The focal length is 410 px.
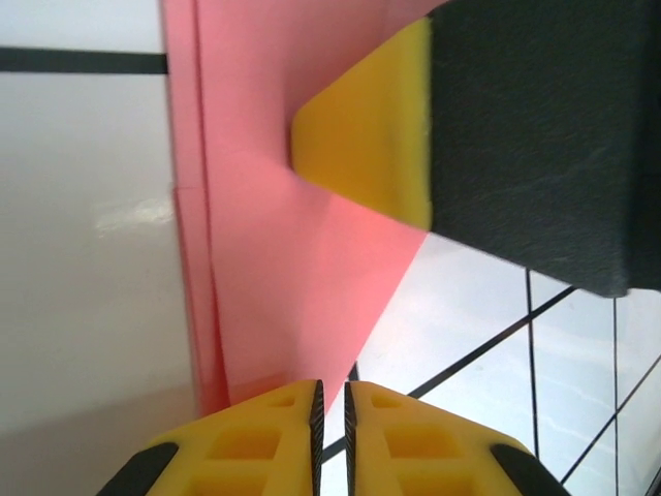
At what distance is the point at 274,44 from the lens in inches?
3.68

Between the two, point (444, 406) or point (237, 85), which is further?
point (444, 406)

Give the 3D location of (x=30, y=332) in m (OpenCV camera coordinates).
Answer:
(-0.051, 0.014, 0.069)

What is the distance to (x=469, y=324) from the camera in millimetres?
149

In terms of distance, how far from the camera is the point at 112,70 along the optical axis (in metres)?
0.074

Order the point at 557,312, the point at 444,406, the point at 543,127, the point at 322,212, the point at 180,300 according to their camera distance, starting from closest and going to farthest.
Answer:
the point at 543,127 → the point at 180,300 → the point at 322,212 → the point at 444,406 → the point at 557,312

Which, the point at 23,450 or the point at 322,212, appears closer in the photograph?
the point at 23,450

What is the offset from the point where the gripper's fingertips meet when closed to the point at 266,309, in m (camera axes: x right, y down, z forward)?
(-0.016, -0.020, 0.003)

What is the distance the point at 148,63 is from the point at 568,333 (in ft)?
0.699

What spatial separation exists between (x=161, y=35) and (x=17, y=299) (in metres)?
0.055

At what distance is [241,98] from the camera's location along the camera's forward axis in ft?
0.294

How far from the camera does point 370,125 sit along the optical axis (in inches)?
2.97

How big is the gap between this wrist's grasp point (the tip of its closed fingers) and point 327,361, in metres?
0.016

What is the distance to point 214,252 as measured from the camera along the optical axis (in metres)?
0.088

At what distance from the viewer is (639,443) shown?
0.956ft

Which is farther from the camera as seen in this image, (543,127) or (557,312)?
(557,312)

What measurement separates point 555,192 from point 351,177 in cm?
3.6

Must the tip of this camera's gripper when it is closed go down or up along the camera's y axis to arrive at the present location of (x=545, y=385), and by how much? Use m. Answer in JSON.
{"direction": "down", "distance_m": 0.030}

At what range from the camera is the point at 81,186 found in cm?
7.2

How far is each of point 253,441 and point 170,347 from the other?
2.6 centimetres

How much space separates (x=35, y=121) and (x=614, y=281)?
0.324 feet

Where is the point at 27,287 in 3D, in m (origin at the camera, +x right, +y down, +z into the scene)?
(-0.051, 0.006, 0.068)

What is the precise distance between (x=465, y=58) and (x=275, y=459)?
69 mm

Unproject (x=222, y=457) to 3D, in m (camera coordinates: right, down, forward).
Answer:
(-0.018, 0.035, 0.069)

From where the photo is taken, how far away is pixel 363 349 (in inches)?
4.61

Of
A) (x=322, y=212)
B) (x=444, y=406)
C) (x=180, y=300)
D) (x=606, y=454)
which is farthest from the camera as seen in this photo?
(x=606, y=454)

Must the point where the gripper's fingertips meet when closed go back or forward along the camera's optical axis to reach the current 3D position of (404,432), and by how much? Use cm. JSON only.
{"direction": "back", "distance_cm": 2.2}
